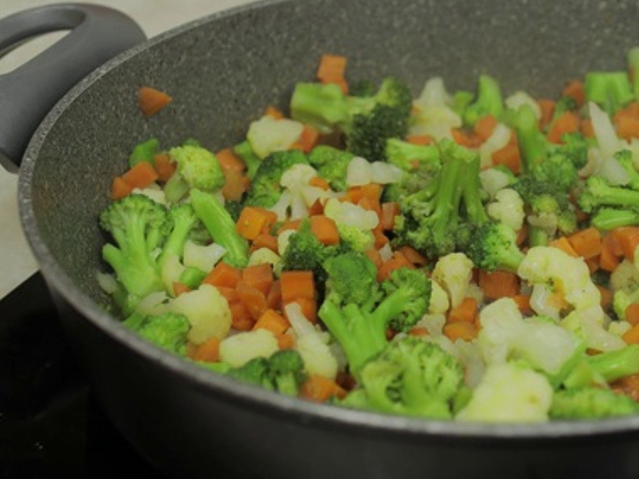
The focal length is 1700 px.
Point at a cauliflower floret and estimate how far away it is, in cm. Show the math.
Pixel: (510, 395)
Edge pixels: (459, 410), (552, 390)
Size in the image = sqrt((552 - 459)^2 + (410 - 390)^2) = 95 px
Actual size: about 2.9 cm
Depth = focal length * actual size / size in the image = 1700 * 2.9 / 95 = 51.9 cm
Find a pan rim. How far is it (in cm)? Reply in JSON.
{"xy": [464, 427], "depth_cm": 46.5}
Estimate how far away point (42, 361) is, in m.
0.614
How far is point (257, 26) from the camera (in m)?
0.706
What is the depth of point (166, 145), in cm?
68.9
